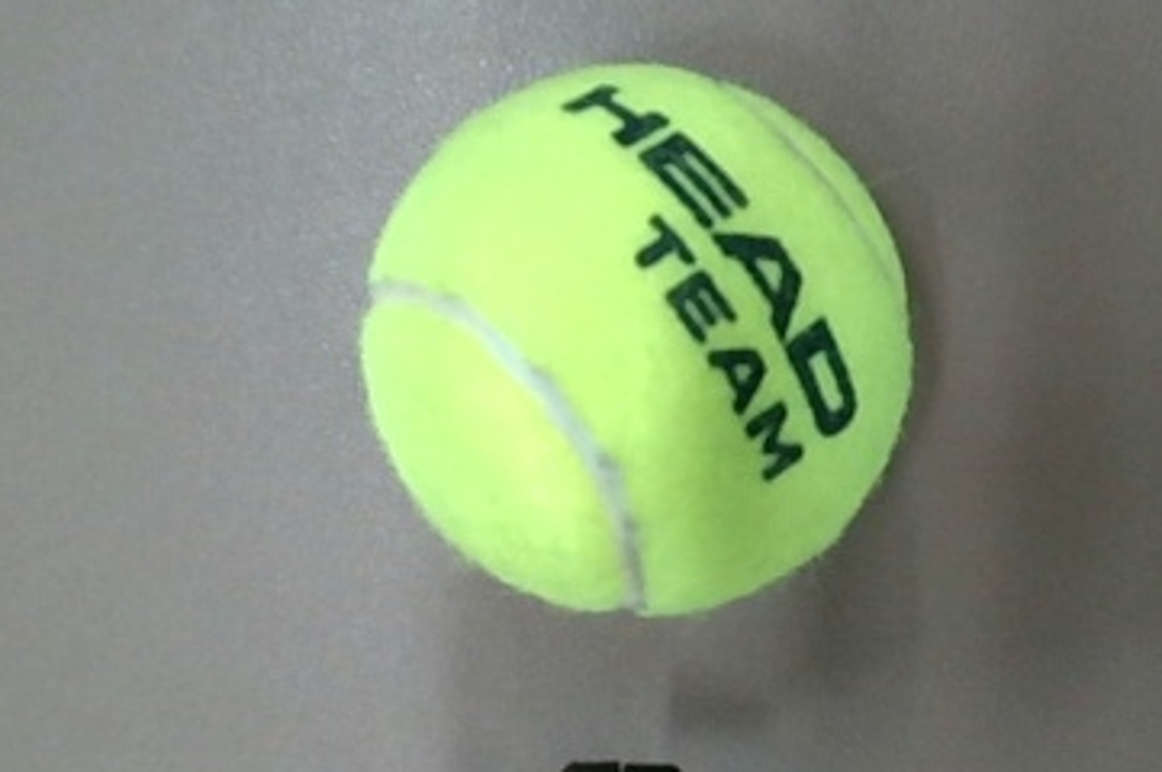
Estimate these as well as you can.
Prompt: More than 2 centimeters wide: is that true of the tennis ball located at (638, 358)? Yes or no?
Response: yes

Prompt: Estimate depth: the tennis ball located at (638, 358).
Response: around 111 millimeters

